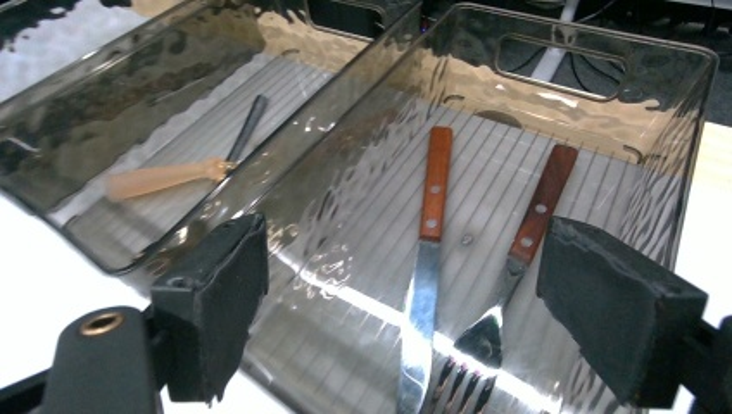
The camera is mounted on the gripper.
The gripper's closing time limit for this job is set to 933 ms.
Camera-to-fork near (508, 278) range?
about 8.3 in
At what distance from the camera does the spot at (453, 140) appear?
about 11.0 in
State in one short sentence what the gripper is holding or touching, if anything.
The gripper is open and doesn't appear to be holding anything.
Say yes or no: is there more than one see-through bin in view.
Yes, there is.
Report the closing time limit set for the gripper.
933 ms
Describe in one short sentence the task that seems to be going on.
The gripper seems to be sorting or picking up utensils in clear plastic bins.
